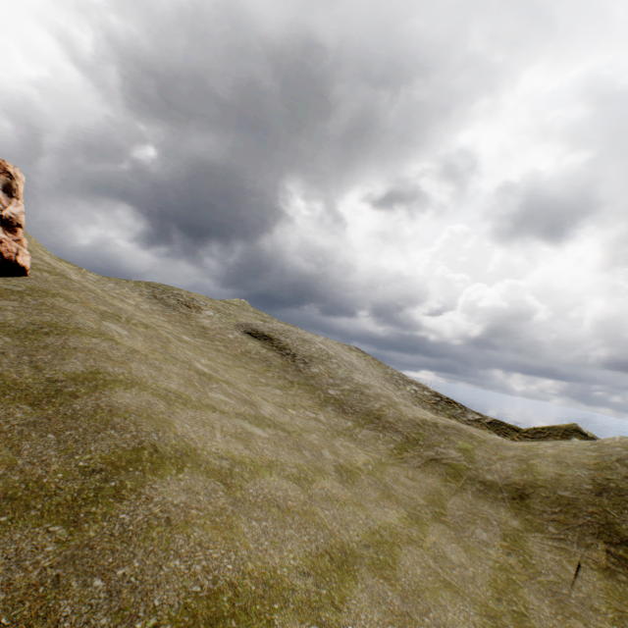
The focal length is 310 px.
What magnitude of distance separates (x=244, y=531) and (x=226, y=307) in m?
46.2

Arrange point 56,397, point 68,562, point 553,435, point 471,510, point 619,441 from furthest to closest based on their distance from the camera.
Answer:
point 553,435
point 619,441
point 471,510
point 56,397
point 68,562

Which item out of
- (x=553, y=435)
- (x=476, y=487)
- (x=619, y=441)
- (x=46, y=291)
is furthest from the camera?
(x=553, y=435)

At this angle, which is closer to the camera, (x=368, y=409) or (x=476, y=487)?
(x=476, y=487)

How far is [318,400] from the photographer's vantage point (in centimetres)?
2259

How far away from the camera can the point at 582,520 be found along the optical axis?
13.5 meters

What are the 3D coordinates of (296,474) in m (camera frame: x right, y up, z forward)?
(-0.56, -5.19, 10.16)

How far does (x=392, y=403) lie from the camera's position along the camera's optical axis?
24.7 metres

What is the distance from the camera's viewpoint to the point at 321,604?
5.79 metres

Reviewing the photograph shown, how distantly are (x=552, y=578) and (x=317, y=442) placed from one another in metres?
9.51

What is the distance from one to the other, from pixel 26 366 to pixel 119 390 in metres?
2.17

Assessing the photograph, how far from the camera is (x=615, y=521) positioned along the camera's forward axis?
1321 cm

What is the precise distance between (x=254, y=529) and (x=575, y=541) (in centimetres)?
1391

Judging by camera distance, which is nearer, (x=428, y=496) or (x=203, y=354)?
(x=428, y=496)

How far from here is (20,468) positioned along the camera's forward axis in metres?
5.38

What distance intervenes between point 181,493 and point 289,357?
2336 centimetres

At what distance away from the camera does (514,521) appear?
44.3ft

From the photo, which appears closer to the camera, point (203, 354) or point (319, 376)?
point (203, 354)

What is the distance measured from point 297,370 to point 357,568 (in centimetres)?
1966

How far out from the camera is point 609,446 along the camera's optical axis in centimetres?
1822

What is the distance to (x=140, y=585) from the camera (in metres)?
4.44

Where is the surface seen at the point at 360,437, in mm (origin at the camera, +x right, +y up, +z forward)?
(2823, -7458, 19016)

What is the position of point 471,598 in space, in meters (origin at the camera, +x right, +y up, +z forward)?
(4.35, -7.85, 8.67)
